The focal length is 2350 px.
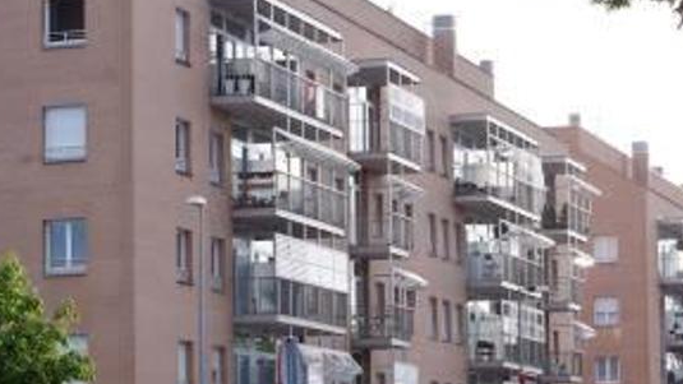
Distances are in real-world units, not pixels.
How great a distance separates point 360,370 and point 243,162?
8.39 meters

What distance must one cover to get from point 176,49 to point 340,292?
10.2 m

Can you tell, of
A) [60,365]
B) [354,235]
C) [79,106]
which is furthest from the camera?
[354,235]

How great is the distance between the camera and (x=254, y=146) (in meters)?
61.6

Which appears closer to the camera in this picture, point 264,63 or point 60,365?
point 60,365

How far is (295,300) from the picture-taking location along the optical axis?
199ft

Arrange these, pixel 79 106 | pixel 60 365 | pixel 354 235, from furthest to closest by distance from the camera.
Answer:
pixel 354 235
pixel 79 106
pixel 60 365

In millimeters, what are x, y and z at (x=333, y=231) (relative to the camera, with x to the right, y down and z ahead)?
(-209, 1081, 64069)

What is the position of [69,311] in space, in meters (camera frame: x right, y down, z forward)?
(-5.82, 2.57, 50.03)

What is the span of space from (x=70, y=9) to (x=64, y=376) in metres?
12.0

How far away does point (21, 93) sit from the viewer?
56.2 m

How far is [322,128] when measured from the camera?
63409 millimetres

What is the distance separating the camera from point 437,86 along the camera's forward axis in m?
78.5

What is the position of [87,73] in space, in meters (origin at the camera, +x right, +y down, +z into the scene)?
(-6.03, -2.82, 55.56)

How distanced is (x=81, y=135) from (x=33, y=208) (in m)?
2.09

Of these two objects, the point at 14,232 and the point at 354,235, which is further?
the point at 354,235

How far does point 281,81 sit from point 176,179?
5278mm

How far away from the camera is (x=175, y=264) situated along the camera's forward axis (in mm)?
56524

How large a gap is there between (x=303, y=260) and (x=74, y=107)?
8414 mm

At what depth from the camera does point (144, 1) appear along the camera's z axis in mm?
55492

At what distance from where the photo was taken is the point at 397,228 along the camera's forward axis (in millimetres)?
70870

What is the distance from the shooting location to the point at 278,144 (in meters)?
61.2
